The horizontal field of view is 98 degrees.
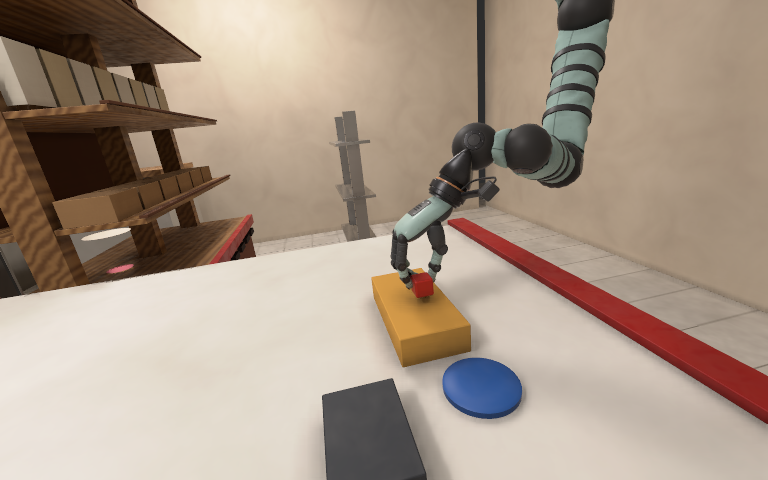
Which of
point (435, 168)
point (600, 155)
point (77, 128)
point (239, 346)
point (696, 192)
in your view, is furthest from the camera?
point (435, 168)

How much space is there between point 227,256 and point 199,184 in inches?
24.06

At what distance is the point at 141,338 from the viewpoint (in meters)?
0.641

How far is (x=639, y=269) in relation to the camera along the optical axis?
2.360m

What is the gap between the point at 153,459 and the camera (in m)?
0.385

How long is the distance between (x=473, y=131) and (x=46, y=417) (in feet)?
2.437

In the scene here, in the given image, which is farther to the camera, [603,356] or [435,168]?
[435,168]

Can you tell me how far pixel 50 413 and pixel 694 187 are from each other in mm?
2851

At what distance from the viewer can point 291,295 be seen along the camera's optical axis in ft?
2.466

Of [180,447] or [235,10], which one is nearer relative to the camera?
[180,447]

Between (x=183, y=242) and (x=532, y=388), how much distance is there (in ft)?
7.520

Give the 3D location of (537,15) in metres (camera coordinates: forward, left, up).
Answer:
(3.025, -1.397, 2.043)

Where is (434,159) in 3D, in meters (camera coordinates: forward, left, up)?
(4.097, -0.623, 0.992)

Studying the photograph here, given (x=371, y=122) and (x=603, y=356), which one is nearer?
(x=603, y=356)

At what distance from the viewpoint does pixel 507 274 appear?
742 mm

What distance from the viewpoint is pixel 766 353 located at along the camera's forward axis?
1.494 metres

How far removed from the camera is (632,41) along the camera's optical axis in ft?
7.282

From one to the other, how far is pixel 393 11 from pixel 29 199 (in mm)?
3560

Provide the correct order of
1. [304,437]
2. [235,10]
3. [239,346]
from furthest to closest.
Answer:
1. [235,10]
2. [239,346]
3. [304,437]

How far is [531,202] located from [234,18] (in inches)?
138.91

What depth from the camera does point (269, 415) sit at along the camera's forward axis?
16.92 inches

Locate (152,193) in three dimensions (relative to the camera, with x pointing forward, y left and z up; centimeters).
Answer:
(151.6, 105.6, 21.2)

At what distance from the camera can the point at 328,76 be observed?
3.578 meters
